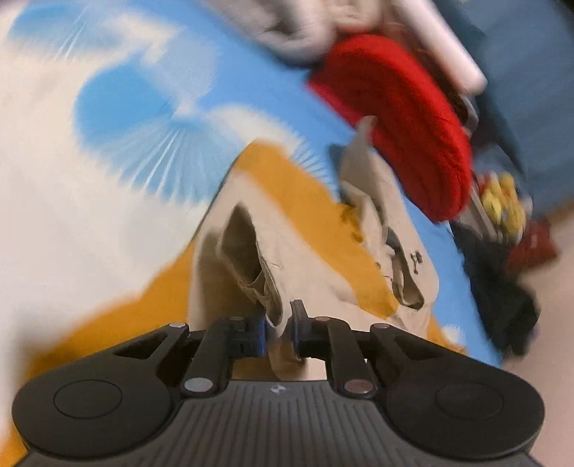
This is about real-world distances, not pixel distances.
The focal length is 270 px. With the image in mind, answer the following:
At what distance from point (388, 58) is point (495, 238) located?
1090 mm

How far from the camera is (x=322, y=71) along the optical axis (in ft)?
1.971

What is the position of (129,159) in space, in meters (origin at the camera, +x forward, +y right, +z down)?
(0.238, -0.160, -0.076)

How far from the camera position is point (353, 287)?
0.314 metres

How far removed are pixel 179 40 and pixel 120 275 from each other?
0.424 m

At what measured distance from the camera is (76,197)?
187mm

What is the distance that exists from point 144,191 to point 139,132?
0.261ft

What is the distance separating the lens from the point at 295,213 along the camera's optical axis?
0.993 ft

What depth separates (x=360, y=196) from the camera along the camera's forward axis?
403 mm

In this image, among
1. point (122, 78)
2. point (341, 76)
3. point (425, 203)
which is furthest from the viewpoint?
point (425, 203)

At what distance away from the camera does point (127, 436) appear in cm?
3.6

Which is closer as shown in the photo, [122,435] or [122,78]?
[122,435]

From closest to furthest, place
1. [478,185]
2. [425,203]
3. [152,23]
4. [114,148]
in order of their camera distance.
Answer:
[114,148] < [152,23] < [425,203] < [478,185]

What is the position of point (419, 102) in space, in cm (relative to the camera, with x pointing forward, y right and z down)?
(52.8, 31.1, -30.7)

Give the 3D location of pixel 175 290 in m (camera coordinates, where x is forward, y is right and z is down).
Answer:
(0.197, -0.086, 0.044)

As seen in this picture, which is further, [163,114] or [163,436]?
[163,114]

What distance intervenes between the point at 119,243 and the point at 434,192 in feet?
2.431

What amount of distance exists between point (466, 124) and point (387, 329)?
0.817 m

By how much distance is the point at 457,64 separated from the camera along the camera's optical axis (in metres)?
0.515

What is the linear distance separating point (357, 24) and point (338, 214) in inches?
20.65

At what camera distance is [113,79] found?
0.842ft

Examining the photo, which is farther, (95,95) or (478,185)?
(478,185)

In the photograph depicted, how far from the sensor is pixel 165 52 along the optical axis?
33.8 centimetres
